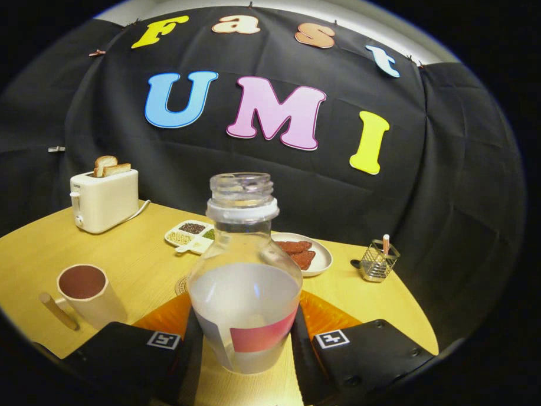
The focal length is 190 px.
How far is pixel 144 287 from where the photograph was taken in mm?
253

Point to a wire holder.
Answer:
(379, 261)

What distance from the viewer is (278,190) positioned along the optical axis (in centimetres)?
71.8

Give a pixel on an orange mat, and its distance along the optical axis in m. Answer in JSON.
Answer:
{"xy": [161, 318], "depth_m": 0.079}

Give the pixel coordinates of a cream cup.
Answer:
(86, 292)

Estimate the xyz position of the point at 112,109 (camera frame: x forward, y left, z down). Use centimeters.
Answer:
(57.0, 72.3, -52.6)

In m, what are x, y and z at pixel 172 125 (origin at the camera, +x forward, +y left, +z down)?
(0.629, 0.372, -0.351)

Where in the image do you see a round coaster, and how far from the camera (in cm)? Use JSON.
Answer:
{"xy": [181, 284], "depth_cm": 28.4}

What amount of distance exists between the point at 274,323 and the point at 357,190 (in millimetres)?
750

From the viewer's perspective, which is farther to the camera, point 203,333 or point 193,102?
point 193,102

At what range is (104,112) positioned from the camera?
56.7 cm

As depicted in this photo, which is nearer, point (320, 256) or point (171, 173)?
point (320, 256)

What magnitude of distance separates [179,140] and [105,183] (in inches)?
14.61

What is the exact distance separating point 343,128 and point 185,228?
27.19 inches

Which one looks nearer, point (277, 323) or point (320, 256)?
point (277, 323)

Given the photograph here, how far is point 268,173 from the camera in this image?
69.9cm

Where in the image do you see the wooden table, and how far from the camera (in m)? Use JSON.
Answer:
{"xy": [132, 254], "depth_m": 0.333}

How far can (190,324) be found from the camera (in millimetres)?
80

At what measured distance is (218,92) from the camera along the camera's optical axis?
603mm

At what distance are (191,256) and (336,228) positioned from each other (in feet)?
1.939

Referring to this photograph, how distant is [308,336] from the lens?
2.97 inches

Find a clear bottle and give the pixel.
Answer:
(244, 271)

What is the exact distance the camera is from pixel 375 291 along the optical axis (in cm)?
36.3
